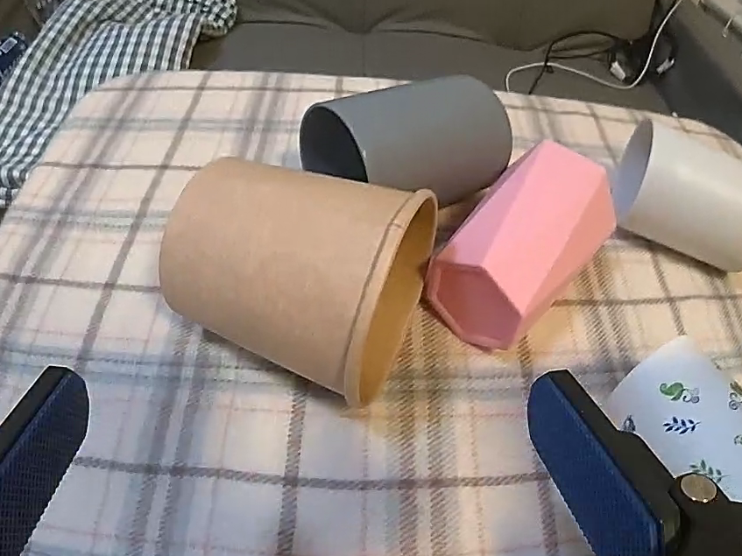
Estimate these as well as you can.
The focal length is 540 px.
**If the gripper traveled in a straight line from the camera to each object, which trip would be shorter, the grey cup at <440, 137> or the brown paper cup at <299, 267>?
a. the grey cup b. the brown paper cup**
b. the brown paper cup

**In the camera image, which way should you move to go from the plain white cup at <683, 195> toward the grey cup at <440, 137>, right or left?
a. right b. left**
b. left

